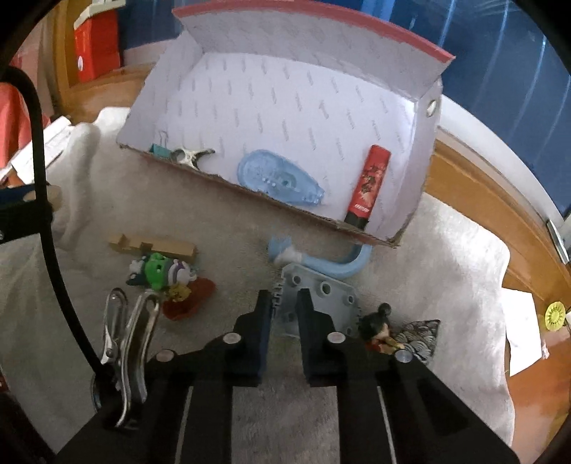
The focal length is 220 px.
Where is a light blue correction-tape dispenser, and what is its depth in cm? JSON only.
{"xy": [278, 178], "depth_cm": 17.5}
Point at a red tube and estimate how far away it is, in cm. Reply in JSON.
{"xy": [369, 182], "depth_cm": 16.8}
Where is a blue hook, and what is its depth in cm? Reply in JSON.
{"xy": [332, 264], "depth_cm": 13.7}
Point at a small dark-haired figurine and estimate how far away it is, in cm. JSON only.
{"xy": [378, 328], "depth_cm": 11.0}
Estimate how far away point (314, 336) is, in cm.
8.3
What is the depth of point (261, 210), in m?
0.174
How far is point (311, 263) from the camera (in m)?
0.134
